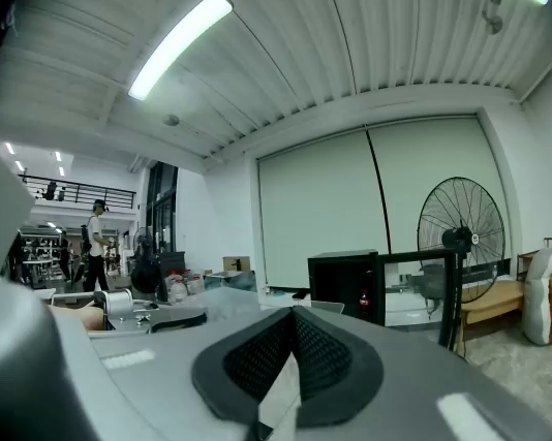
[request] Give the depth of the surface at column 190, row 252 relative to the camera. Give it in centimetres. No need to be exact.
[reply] 330 cm or so.
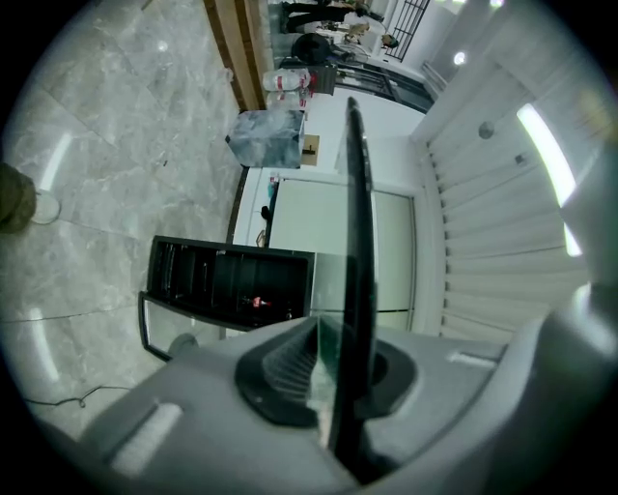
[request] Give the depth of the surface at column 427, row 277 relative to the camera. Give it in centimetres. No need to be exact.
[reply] 180 cm or so.
